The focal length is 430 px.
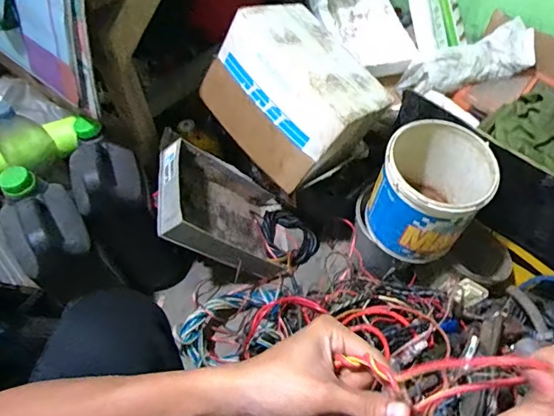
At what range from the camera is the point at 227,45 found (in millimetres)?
763

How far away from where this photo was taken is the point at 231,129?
2.652 feet

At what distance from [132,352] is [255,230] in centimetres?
56.1

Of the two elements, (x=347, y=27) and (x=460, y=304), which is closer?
(x=460, y=304)

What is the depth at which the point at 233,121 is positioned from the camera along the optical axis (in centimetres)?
79.7

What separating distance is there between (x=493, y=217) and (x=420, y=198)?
35.2 centimetres

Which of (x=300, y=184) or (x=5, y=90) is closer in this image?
(x=300, y=184)

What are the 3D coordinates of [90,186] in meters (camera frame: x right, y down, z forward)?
(-0.293, -0.033, 0.712)

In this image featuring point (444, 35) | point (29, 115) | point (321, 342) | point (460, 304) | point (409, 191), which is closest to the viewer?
point (321, 342)

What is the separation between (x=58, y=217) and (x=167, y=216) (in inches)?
6.70

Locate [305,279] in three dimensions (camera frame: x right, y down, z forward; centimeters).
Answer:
(6.4, 15.7, 95.6)

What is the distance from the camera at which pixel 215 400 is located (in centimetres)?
31.8

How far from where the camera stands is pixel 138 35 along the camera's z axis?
2.319ft

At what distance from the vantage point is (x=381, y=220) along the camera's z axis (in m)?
0.756

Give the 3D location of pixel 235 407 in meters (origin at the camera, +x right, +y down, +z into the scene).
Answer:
(-0.029, 0.142, 0.313)

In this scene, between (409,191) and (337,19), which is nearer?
(409,191)

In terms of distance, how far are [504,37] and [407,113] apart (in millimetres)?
310

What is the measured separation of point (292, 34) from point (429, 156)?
13.28 inches

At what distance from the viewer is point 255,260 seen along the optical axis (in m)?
0.911

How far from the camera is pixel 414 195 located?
0.648 m

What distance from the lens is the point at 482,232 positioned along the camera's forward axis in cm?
84.1

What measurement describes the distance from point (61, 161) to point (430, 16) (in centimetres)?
81.0

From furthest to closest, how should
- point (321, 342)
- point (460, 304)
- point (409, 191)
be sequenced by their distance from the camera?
point (460, 304) → point (409, 191) → point (321, 342)
